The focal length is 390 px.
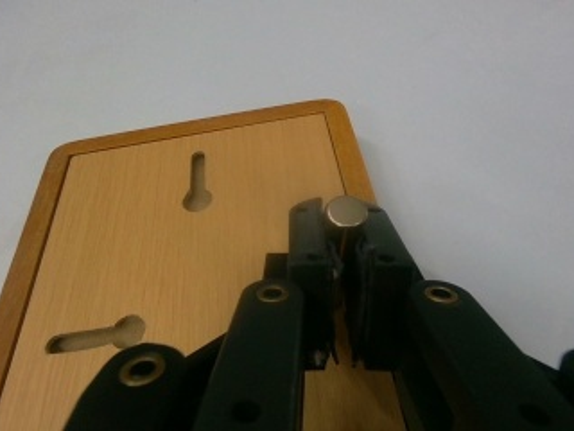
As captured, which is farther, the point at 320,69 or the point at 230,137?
the point at 320,69

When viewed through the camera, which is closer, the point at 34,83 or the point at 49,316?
the point at 49,316

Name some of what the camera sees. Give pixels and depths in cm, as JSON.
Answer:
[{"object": "round-headed metal pin", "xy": [347, 212], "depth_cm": 9.1}]

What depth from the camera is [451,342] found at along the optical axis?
5.8 cm

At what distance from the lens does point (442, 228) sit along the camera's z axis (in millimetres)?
145

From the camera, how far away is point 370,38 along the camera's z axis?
0.738 ft

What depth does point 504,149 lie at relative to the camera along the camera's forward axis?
0.540 feet

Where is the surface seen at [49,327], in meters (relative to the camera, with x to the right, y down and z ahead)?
(-0.069, 0.032, 0.113)

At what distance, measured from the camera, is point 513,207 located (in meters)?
0.15

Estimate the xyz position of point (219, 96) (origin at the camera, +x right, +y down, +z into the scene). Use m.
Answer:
(-0.035, -0.063, 0.206)

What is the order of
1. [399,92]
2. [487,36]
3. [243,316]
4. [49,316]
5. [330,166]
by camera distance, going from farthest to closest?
[487,36] → [399,92] → [330,166] → [49,316] → [243,316]

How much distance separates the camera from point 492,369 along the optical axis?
52mm

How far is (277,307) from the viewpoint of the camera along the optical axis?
0.07m

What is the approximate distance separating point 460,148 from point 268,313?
5.37 inches

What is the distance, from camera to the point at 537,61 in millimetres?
198

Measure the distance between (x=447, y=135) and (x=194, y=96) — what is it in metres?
0.13

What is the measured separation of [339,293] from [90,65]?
0.23m
